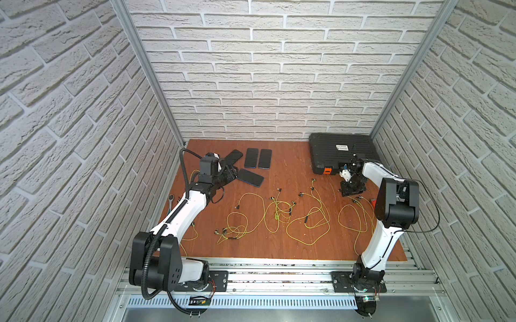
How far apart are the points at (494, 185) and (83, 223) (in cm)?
122.8
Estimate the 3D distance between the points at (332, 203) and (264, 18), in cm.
86.3
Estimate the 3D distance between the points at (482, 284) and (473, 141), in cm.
45.1
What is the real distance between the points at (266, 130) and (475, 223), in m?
0.970
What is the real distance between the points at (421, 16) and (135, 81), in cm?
117.5
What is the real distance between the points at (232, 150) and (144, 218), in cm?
56.9
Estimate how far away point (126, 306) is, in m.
0.709
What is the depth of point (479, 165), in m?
0.607
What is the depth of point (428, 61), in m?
0.814
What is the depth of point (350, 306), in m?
0.712
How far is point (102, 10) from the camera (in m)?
0.652
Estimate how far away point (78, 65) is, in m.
0.561
